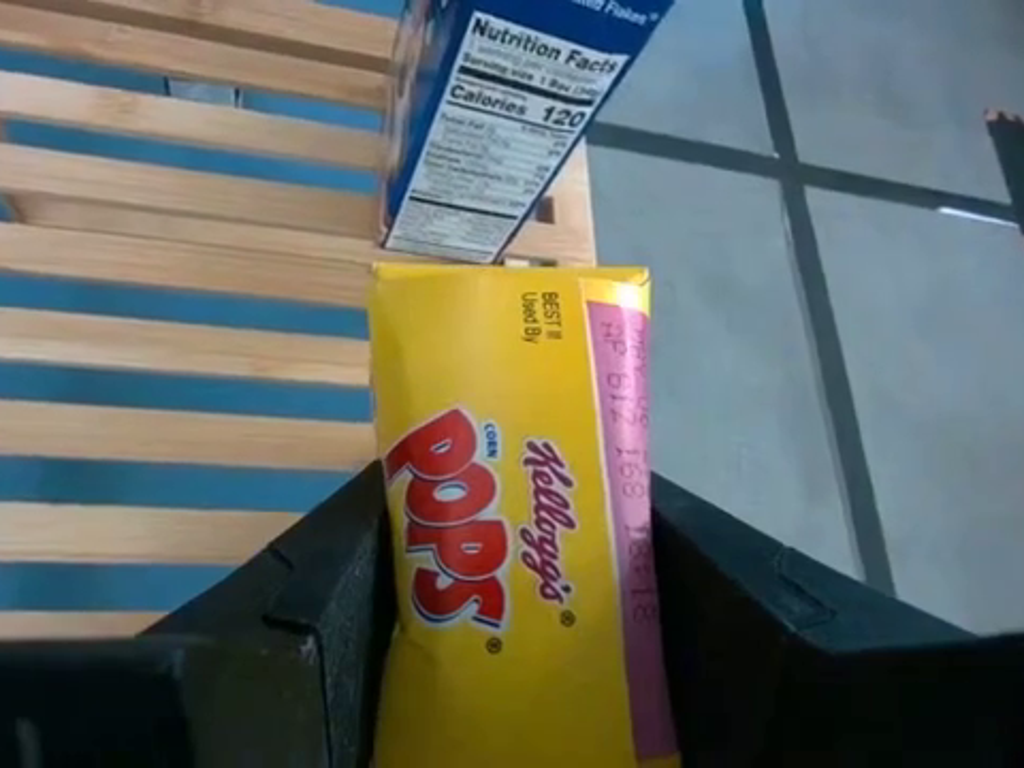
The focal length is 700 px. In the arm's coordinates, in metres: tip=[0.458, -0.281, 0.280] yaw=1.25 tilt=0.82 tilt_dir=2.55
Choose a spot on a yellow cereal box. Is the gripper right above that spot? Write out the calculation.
Yellow cereal box: pixel (515, 532)
Where the gripper would land: (522, 498)
Error right in the picture: about -0.009 m
Error up in the picture: about -0.009 m
Picture right, in the arm's axes = (cos(yaw), sin(yaw)) = (cos(1.25), sin(1.25)) = (0.315, 0.949)
Picture up, in the arm's axes = (-sin(yaw), cos(yaw)) = (-0.949, 0.315)
Move = error right * picture right + error up * picture up = -0.009 * (0.315, 0.949) + (-0.009) * (-0.949, 0.315) = (0.006, -0.011) m
Target = tip + move = (0.458, -0.281) + (0.006, -0.011) = (0.464, -0.292) m
Length of the move = sqrt(0.006^2 + (-0.011)^2) = 0.013 m
Lined up (within 0.02 m)? 0.013 < 0.02, so yes
